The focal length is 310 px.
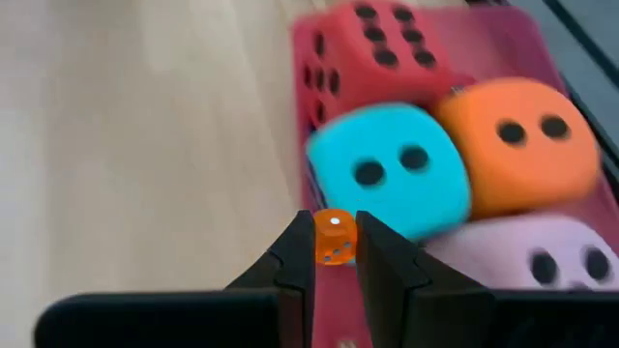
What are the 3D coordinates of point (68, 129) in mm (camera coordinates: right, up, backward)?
(-214, 38, -278)

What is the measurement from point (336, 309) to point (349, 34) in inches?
7.21

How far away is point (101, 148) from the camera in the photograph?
0.270m

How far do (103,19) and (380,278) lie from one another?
15.27 inches

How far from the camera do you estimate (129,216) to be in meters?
0.248

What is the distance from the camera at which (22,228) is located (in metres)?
0.244

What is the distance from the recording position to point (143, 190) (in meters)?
0.256

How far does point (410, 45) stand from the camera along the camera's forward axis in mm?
200

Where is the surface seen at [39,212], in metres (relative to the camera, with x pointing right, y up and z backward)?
(-0.216, -0.033, -0.249)

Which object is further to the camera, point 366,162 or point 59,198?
point 59,198

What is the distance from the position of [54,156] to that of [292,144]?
20.5 centimetres

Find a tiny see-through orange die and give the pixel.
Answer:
[335,238]

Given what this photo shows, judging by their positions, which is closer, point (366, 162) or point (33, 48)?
point (366, 162)

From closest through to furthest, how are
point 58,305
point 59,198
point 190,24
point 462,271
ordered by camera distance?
point 58,305 → point 462,271 → point 59,198 → point 190,24

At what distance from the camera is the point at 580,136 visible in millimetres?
181

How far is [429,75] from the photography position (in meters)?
0.194

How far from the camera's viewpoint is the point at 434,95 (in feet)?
0.648

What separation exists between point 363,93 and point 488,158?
8.1 centimetres
